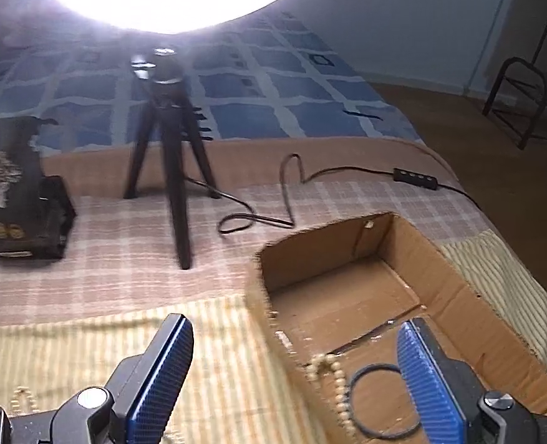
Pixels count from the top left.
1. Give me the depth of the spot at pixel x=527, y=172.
138.2 cm.
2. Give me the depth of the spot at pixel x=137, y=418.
7.2 cm.
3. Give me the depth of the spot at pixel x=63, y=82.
65.3 cm.
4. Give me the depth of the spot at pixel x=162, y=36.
27.7 cm.
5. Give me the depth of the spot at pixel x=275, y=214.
43.6 cm.
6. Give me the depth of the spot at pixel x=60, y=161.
45.1 cm.
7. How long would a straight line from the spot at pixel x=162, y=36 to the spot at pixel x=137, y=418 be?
28.8 cm.
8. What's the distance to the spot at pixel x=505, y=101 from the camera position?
195.7 cm.
